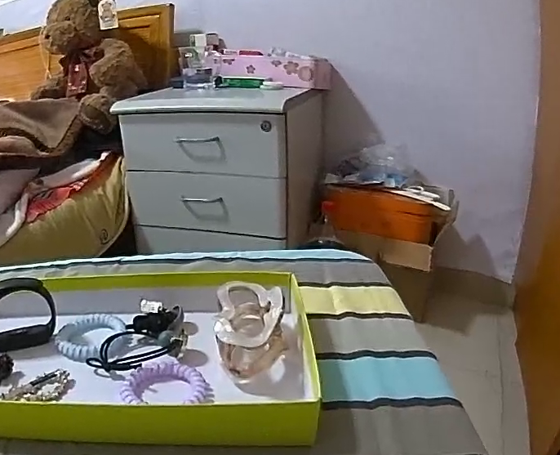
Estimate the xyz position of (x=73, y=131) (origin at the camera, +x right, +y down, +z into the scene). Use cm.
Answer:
(-50.4, -26.2, 119.3)

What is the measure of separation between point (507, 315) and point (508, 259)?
167mm

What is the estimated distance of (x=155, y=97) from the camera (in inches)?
45.04

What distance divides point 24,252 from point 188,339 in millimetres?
709

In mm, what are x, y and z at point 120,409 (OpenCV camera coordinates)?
(-82, 94, 240)

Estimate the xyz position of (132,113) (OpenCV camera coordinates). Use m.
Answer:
(-0.318, -0.269, 1.101)

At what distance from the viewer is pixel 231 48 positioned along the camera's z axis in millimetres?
1486

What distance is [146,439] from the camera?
25.0 centimetres

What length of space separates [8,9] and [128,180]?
1.114 m

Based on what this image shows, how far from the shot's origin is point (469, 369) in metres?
1.162

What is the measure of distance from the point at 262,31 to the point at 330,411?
1.352 meters

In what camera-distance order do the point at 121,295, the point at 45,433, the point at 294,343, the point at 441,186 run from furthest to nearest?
1. the point at 441,186
2. the point at 121,295
3. the point at 294,343
4. the point at 45,433

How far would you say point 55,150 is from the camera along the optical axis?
1.126 metres

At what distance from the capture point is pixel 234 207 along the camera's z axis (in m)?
1.129

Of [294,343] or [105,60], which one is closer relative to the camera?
[294,343]

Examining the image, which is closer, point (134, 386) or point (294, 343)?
point (134, 386)

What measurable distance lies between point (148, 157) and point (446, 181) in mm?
841

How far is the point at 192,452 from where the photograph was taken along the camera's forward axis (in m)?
0.251

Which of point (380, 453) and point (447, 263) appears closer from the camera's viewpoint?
point (380, 453)

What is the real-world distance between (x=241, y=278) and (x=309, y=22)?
47.58 inches

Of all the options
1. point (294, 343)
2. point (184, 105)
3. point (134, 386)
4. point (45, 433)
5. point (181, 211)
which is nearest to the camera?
point (45, 433)

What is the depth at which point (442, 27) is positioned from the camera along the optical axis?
1.300 meters

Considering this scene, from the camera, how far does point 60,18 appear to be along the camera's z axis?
121.7 centimetres
